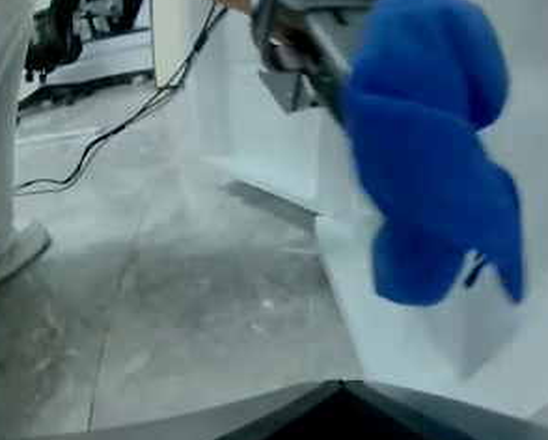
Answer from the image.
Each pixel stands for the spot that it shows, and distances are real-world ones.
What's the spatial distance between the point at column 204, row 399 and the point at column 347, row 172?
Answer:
around 27.5 centimeters
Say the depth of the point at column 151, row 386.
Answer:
around 23.6 centimeters
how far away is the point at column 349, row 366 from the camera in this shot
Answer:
around 23.5 centimeters
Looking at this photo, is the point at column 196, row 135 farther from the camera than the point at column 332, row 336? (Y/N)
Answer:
Y
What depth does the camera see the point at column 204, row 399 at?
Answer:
around 22.4 centimeters
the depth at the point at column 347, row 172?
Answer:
around 31.3 centimeters
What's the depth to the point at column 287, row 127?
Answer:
around 39.3 centimeters
